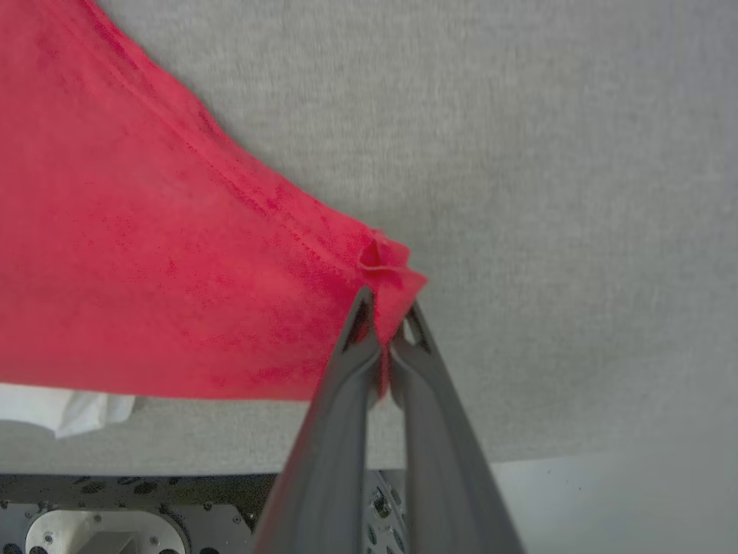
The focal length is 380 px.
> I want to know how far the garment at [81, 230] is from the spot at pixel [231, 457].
Around 11.4 cm
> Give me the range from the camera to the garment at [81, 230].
Around 14.1 cm
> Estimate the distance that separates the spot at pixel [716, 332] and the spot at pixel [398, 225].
Around 14.8 cm
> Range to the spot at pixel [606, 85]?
Around 14.3 cm
